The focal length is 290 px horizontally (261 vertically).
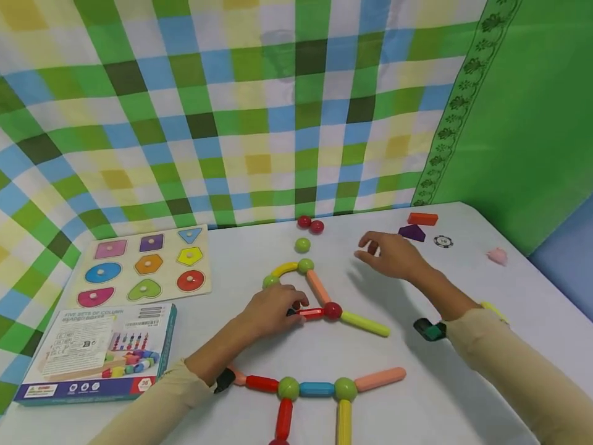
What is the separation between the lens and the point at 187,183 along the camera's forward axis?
63.8 centimetres

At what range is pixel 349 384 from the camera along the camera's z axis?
453 millimetres

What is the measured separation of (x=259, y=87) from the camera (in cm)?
48.9

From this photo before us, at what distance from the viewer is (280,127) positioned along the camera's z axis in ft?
1.819

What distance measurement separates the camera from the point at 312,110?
555mm

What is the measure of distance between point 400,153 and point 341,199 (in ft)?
0.566

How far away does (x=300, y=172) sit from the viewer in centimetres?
65.6

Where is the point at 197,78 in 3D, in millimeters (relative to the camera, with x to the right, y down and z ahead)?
(-169, -271, 477)

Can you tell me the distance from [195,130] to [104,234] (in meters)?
0.394

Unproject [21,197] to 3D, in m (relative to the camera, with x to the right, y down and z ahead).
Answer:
(-0.522, -0.053, 0.496)

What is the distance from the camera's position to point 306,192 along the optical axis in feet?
2.312

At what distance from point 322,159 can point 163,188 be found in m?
0.366

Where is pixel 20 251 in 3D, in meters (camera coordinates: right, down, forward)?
(-0.530, 0.061, 0.502)

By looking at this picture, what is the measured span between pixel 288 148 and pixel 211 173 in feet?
0.595

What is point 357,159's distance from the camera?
0.660m

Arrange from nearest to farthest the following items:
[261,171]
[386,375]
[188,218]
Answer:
[386,375] < [261,171] < [188,218]

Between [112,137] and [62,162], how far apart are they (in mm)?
124

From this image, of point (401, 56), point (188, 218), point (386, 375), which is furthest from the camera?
point (188, 218)

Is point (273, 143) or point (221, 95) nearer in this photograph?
point (221, 95)

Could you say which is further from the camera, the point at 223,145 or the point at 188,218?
the point at 188,218

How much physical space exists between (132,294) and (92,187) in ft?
0.900

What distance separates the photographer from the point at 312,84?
1.699ft
